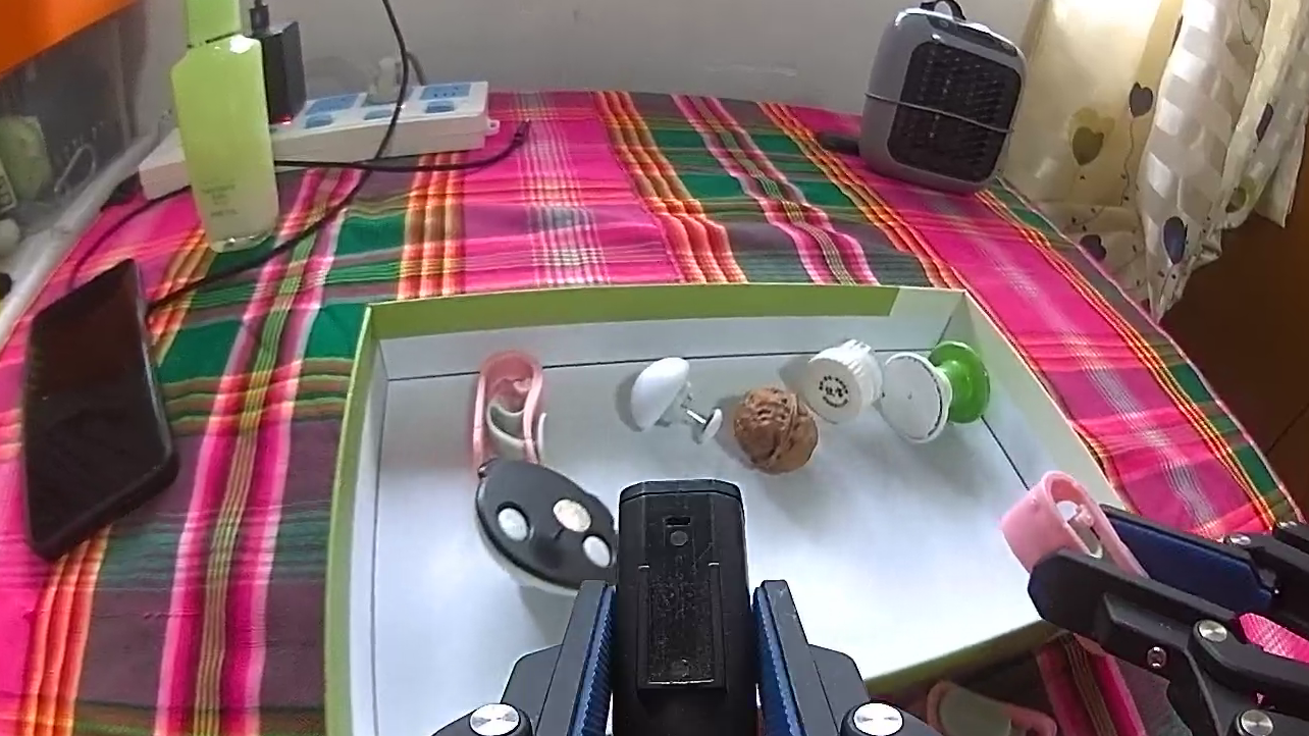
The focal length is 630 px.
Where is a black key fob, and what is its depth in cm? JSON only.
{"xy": [545, 528], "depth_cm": 16.1}
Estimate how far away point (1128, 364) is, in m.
0.314
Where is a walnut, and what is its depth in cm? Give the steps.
Location: (777, 428)
Edges: (749, 391), (797, 469)
Apparent span = √((797 - 749)² + (469 - 391)²) = 92 px
Actual span ≈ 3.0 cm
Depth = focal length × actual span / apparent span = 630 × 3.0 / 92 = 20.5 cm
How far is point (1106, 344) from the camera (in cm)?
32.5
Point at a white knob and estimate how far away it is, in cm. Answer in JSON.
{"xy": [668, 396], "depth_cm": 20.1}
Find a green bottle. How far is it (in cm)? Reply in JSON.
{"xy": [224, 125], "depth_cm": 21.4}
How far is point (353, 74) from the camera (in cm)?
44.1
